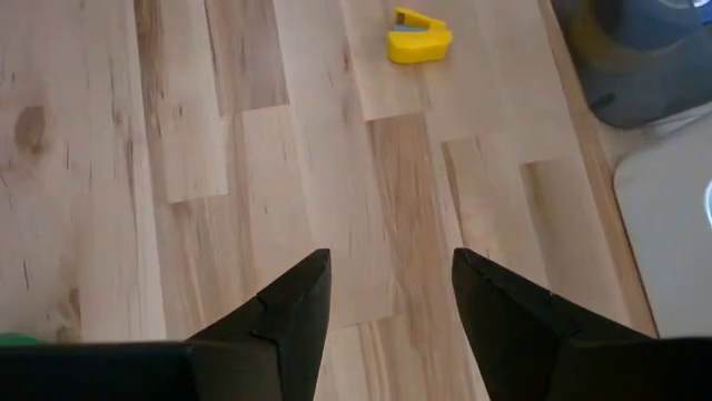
What is the two-direction offset between the gripper axis and the yellow stapler @ (421, 35)? Reply in plain English.

Move 2.3 cm right and 7.3 cm up to align with the yellow stapler @ (421, 35).

distance camera the yellow stapler @ (421, 35)
Reply in plain English.

About 21.7 cm from the camera.

